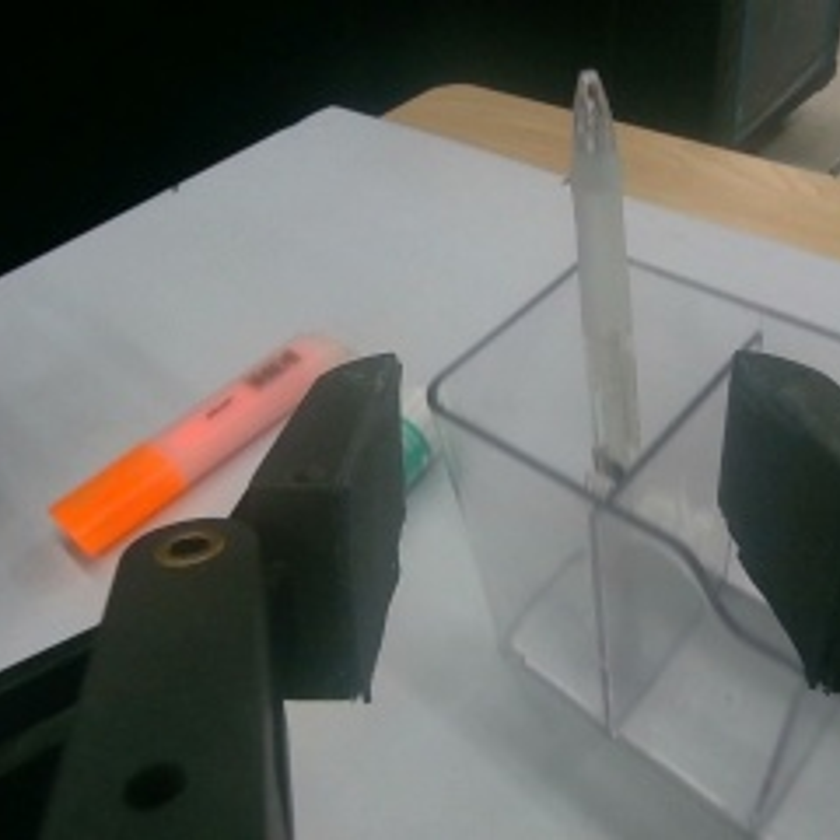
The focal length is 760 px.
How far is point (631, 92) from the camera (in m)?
1.413
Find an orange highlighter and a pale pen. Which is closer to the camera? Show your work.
Orange highlighter: at (190, 449), depth ≈ 27.4 cm
Pale pen: at (607, 316), depth ≈ 17.1 cm
Comparison: 17.1 < 27.4
Closer: pale pen
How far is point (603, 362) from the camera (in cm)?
17.5
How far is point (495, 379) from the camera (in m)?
0.167
